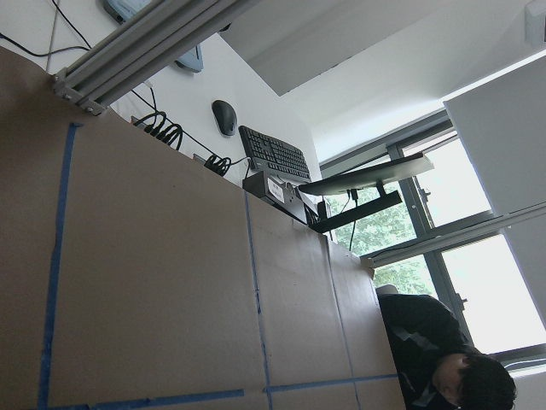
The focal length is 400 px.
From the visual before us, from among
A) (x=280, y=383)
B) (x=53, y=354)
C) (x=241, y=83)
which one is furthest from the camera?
(x=241, y=83)

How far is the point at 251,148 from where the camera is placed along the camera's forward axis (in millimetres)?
1177

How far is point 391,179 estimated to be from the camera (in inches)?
44.93

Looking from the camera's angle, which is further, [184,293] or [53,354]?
[184,293]

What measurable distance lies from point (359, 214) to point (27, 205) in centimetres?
95.2

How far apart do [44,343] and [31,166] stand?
0.635ft

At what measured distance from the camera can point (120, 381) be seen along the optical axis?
1.454 feet

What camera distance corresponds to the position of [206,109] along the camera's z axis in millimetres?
1048

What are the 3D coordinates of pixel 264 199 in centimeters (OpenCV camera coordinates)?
(-2.2, -2.1, 103.9)

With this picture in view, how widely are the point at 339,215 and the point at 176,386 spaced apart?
84.1 cm

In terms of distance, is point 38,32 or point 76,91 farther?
point 38,32

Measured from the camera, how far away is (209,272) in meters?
0.650

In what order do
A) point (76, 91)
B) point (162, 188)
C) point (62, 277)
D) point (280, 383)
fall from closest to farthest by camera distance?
point (62, 277) → point (76, 91) → point (162, 188) → point (280, 383)

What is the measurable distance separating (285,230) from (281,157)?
0.446 m

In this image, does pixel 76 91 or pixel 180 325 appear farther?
pixel 180 325

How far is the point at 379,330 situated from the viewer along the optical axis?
1320mm

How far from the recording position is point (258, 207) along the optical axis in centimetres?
88.3

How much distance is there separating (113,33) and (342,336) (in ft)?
2.835

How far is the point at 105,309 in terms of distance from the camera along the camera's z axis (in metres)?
0.460

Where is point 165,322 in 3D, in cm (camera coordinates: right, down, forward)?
(-14.4, 15.4, 53.2)

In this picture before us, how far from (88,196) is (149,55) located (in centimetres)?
18.9

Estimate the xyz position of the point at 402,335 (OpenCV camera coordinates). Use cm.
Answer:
(52.6, 52.2, 162.1)

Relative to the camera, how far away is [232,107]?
47.25 inches
